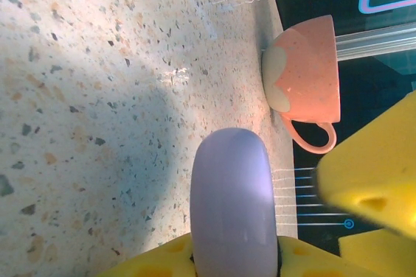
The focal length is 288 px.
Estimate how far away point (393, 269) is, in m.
0.12
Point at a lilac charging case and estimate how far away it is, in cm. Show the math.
Position in the image: (233, 213)
Edges: (190, 222), (275, 216)
Size in pixels = √((275 − 190)² + (222 − 216)²) = 85 px
True size ≈ 1.9 cm
Depth = focal length × true size / size in pixels = 288 × 1.9 / 85 = 6.4 cm
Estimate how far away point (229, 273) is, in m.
0.06
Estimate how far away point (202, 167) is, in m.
0.07
